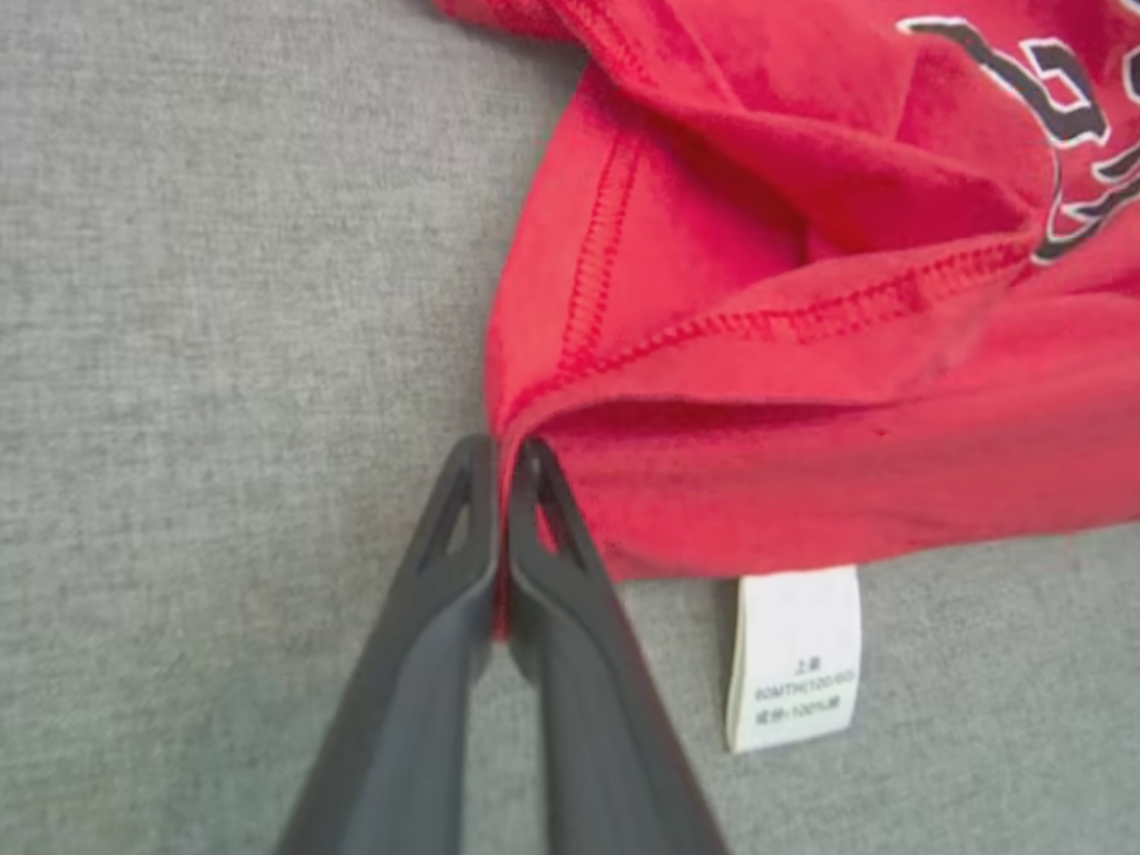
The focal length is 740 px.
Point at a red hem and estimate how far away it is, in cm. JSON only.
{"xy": [724, 352], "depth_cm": 12.2}
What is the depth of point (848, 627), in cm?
13.5
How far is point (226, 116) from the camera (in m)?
0.132
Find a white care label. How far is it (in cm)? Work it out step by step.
Position in the image: (796, 656)
Opposite edges: (793, 573), (793, 742)
Size in the image = 742 - 573 = 169 px
Real size ≈ 3.1 cm
Depth = focal length × real size / size in the image = 740 × 3.1 / 169 = 13.6 cm
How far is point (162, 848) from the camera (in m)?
0.100
